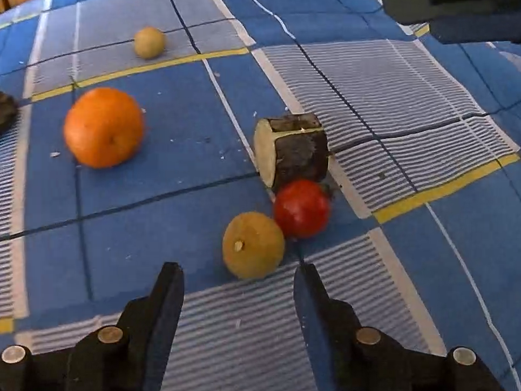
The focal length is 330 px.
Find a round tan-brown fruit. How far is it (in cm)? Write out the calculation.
Pixel: (253, 242)
Edges: (253, 212), (253, 278)
Span in the image = 278 - 212 = 66 px
Real span ≈ 2.6 cm
Depth = focal length * real span / span in the image = 330 * 2.6 / 66 = 13.0 cm
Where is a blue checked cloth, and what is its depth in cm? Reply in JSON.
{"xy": [481, 226], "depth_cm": 15.5}
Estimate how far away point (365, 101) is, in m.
0.21
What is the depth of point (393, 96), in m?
0.22
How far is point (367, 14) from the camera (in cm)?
28.6
